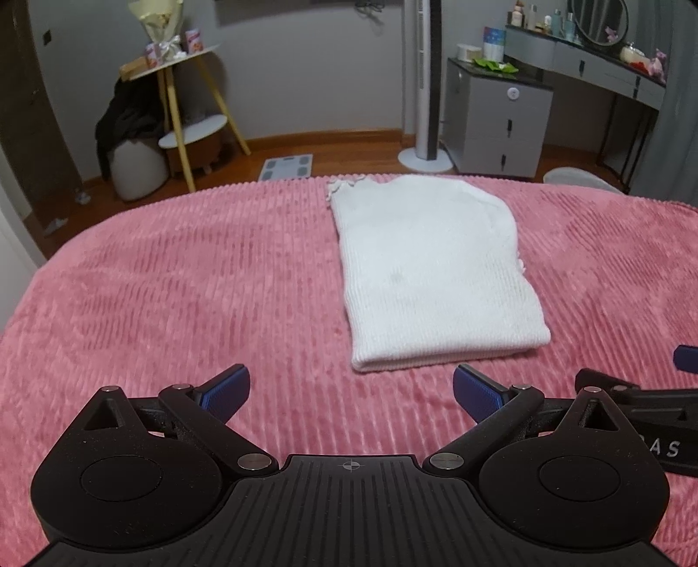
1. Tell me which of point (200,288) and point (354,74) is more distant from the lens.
point (354,74)
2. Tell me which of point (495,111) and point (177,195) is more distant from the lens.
point (177,195)
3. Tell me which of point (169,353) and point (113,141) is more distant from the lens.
point (113,141)
